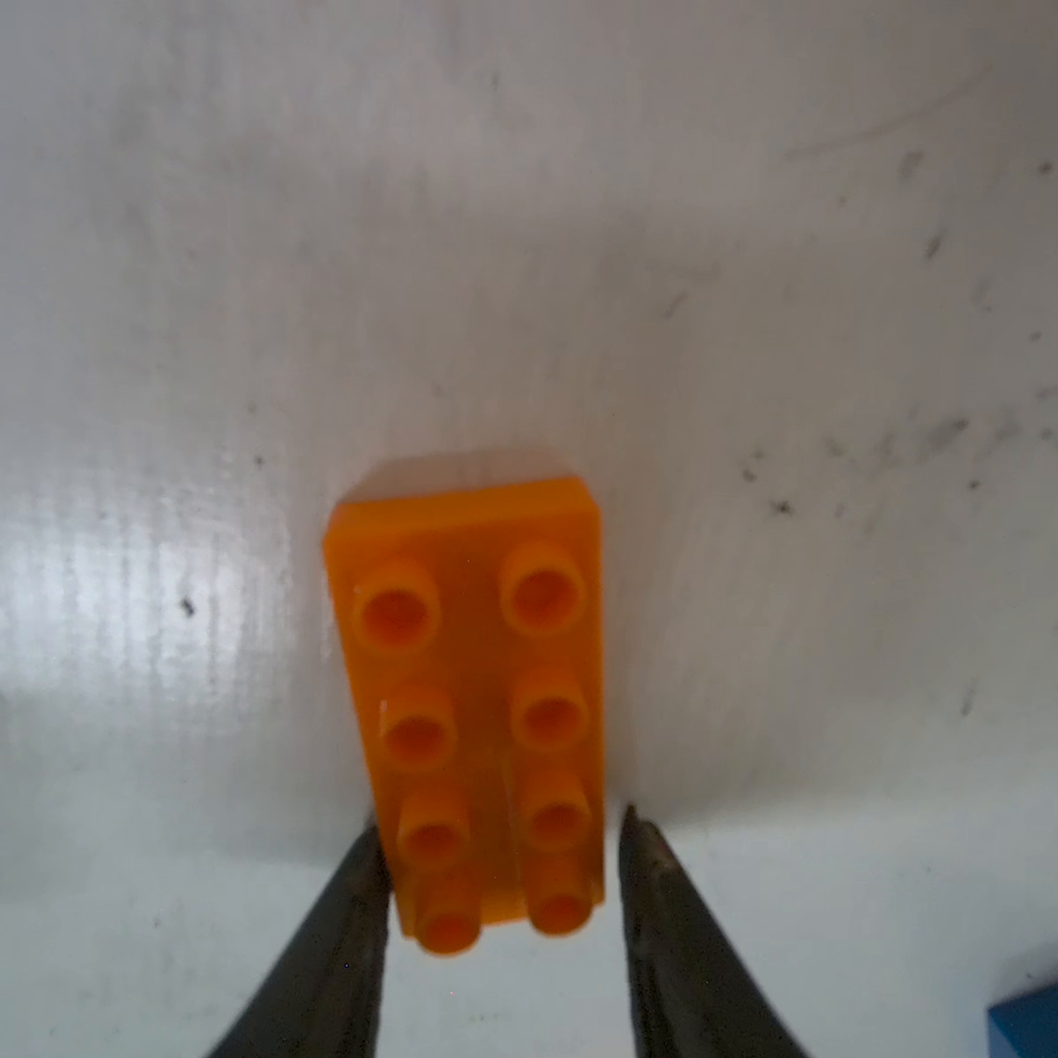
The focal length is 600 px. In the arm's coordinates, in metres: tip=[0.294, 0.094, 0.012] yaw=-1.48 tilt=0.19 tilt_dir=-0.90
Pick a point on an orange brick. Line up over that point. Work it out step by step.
Orange brick: pixel (462, 576)
Where the gripper would land: (495, 868)
Error right in the image ≈ -0.004 m
Error up in the image ≈ 0.051 m
Image right, in the arm's axes = (cos(yaw), sin(yaw)) = (cos(-1.48), sin(-1.48)) = (0.091, -0.996)
Image up, in the arm's axes = (-sin(yaw), cos(yaw)) = (0.996, 0.091)
Move = error right × image right + error up × image up = -0.004 × (0.091, -0.996) + 0.051 × (0.996, 0.091) = (0.050, 0.009) m
Target = tip + move = (0.294, 0.094) + (0.050, 0.009) = (0.344, 0.103) m
Distance to move = √(0.050² + 0.009²) = 0.051 m
Lined up to begin with (within 0.02 m)? 0.051 ≥ 0.02, so no
